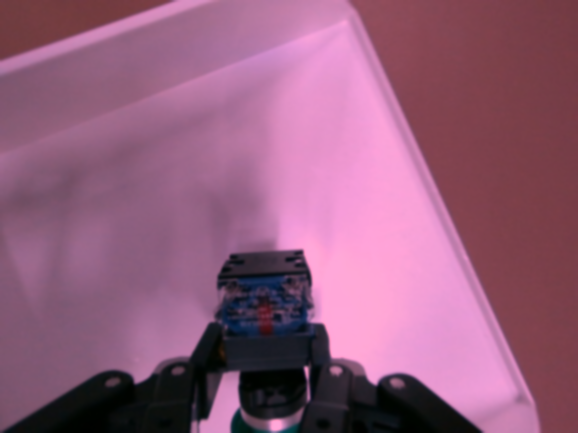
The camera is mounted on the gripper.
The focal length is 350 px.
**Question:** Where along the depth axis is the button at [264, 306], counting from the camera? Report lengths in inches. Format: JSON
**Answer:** {"value_in": 5.4}

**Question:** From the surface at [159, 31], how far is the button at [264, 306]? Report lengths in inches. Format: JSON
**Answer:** {"value_in": 6.6}

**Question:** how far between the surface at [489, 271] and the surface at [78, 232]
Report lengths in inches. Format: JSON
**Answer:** {"value_in": 11.3}

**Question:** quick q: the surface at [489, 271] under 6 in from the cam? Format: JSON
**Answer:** {"value": false}

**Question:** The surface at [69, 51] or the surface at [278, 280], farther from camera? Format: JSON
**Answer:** {"value": "surface at [69, 51]"}

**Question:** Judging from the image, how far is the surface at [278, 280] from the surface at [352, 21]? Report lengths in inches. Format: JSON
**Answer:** {"value_in": 8.0}

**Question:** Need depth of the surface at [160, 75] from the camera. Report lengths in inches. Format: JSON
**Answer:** {"value_in": 8.8}

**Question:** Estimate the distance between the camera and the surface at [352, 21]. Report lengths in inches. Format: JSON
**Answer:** {"value_in": 9.7}

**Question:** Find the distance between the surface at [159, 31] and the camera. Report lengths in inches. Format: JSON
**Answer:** {"value_in": 7.8}

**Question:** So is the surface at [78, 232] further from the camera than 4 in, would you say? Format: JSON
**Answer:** {"value": true}

